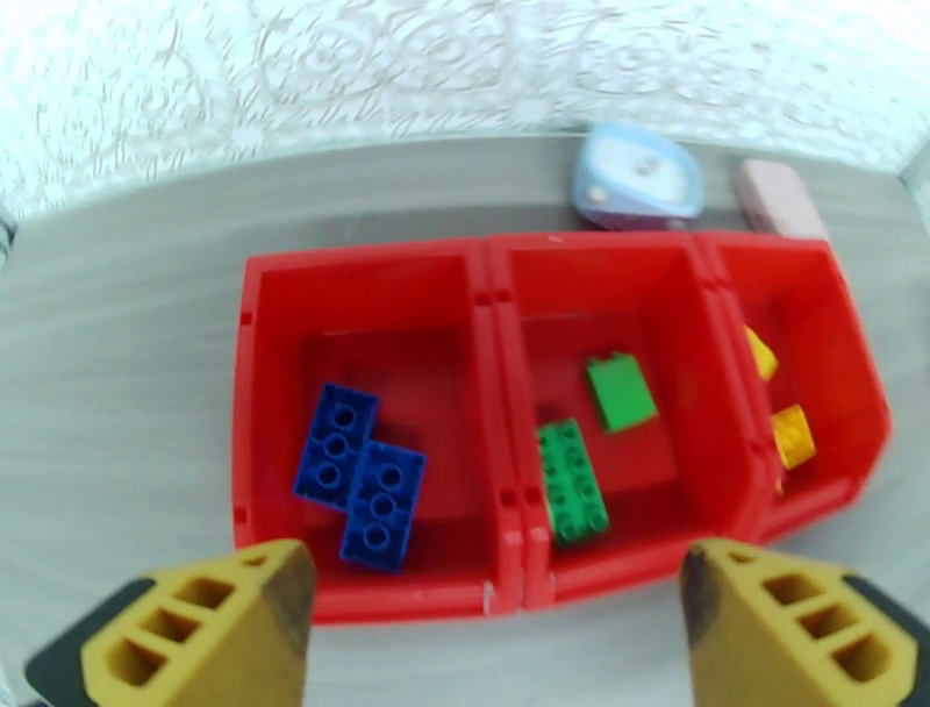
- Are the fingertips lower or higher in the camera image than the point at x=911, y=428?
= lower
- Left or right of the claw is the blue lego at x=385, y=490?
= left
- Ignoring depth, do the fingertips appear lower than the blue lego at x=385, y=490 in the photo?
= yes
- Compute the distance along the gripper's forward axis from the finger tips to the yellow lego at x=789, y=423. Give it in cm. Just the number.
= 15
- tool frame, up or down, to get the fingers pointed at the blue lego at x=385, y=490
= down
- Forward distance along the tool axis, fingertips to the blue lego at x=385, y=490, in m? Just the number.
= 0.12
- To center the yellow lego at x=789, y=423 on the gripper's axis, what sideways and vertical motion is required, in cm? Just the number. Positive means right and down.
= [+20, +9]
